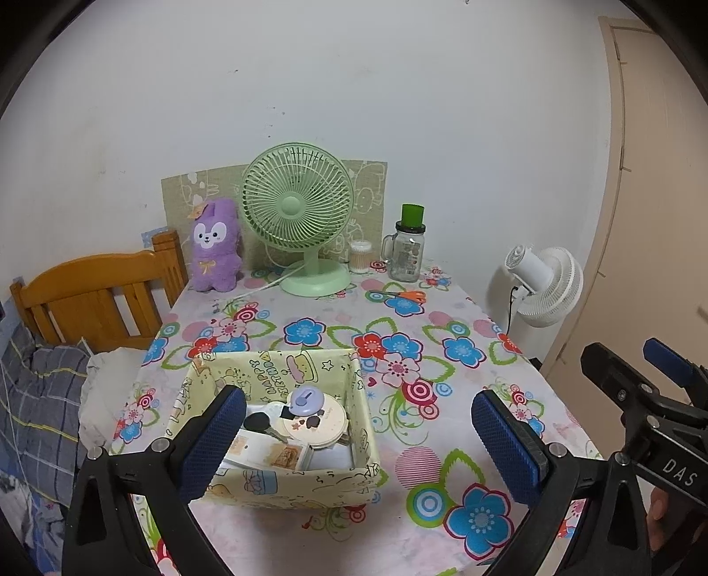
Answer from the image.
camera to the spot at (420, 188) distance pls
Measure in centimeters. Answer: 68.7
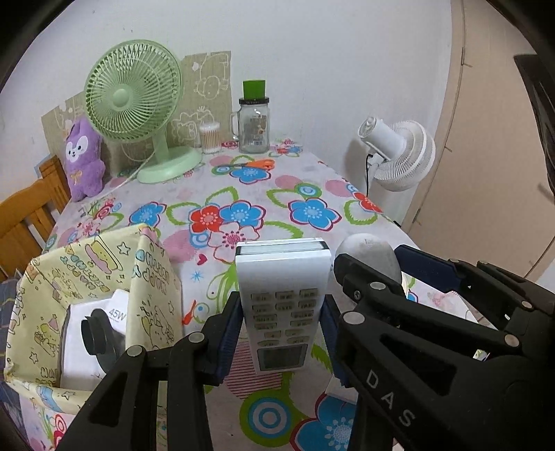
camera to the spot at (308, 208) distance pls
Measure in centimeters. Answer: 33.9
